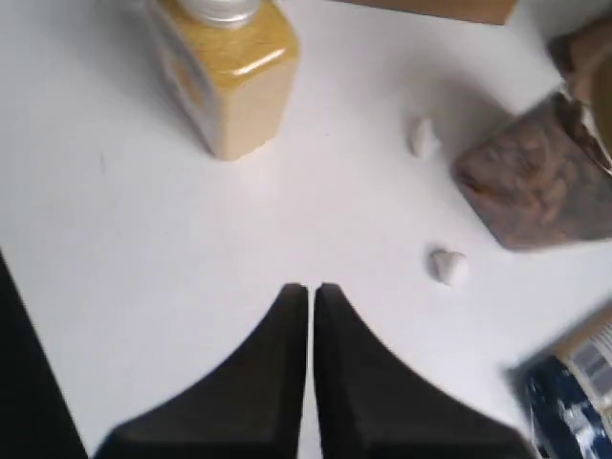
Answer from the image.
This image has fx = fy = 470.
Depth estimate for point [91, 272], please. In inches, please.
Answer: 12.8
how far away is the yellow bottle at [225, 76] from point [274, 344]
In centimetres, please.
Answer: 18.8
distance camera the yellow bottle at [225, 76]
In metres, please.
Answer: 0.244
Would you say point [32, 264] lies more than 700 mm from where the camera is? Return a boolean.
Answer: False
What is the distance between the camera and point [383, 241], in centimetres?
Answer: 37.2
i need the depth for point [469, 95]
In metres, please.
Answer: 0.419
